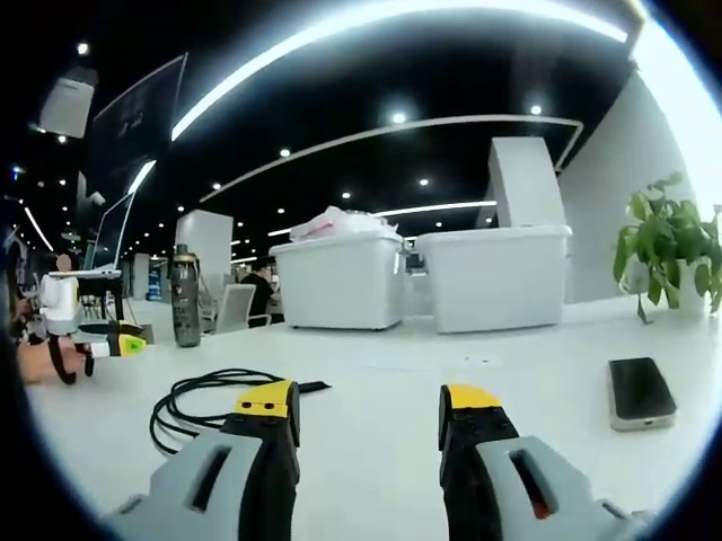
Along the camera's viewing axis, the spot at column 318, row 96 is 2158 mm out.
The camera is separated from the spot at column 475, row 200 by 4814 mm.
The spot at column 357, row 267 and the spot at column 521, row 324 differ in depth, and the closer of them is the spot at column 521, row 324.
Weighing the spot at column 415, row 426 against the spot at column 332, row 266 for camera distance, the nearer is the spot at column 415, row 426.
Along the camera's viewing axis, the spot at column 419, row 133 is 2933 mm out.
